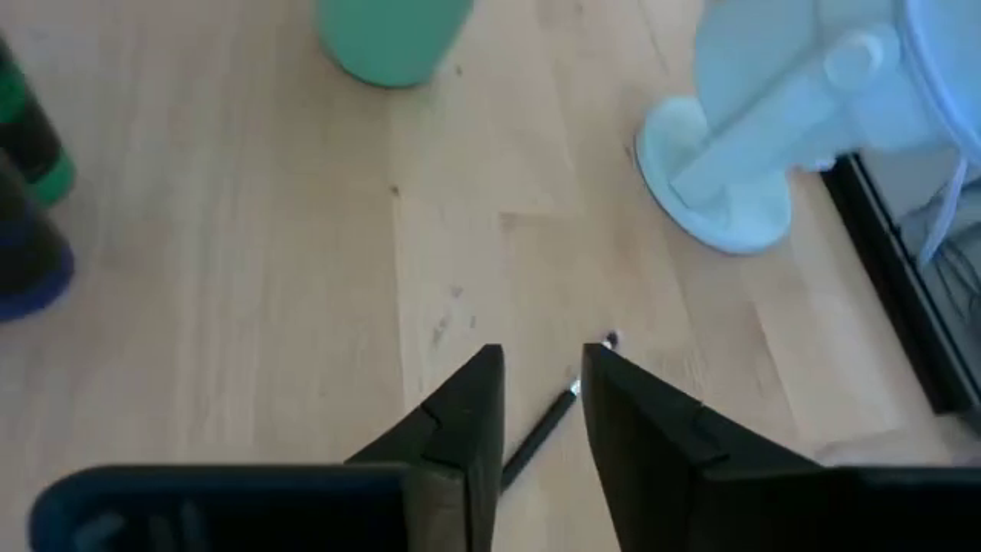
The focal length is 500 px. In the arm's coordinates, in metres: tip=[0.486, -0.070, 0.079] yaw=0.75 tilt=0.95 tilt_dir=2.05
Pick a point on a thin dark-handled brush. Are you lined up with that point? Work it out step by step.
Thin dark-handled brush: pixel (540, 434)
Going straight down, the gripper lands at: (445, 441)
Offset right in the picture ≈ 0.035 m
Offset up in the picture ≈ 0.004 m
Picture right, in the arm's axes = (cos(yaw), sin(yaw)) = (cos(0.75), sin(0.75)) = (0.732, 0.682)
Picture up, in the arm's axes = (-sin(yaw), cos(yaw)) = (-0.682, 0.732)
Move = offset right · picture right + offset up · picture up = 0.035 · (0.732, 0.682) + 0.004 · (-0.682, 0.732) = (0.023, 0.027) m
New position = tip + move = (0.486, -0.070) + (0.023, 0.027) = (0.509, -0.043) m
Length of the move = √(0.023² + 0.027²) = 0.035 m
Lined up (within 0.02 m)? 0.035 ≥ 0.02, so no
